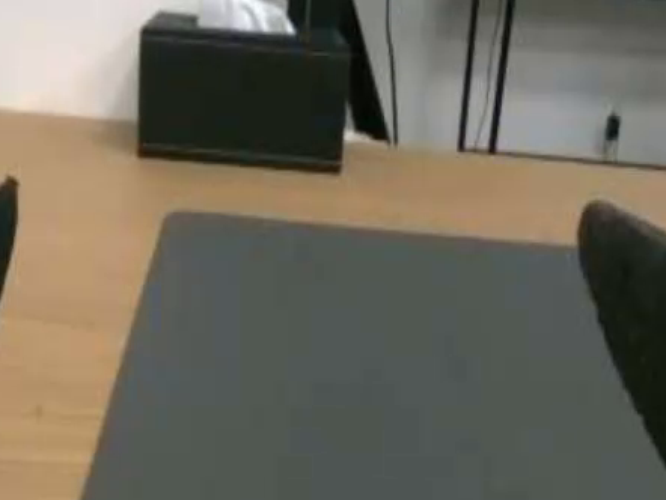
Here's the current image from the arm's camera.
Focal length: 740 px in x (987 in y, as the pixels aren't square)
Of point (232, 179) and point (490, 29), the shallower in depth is point (232, 179).
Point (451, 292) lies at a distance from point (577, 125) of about 283.2cm.
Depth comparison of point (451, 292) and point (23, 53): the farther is point (23, 53).
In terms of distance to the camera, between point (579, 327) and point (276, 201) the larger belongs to point (276, 201).
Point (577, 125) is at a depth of 315.9cm.
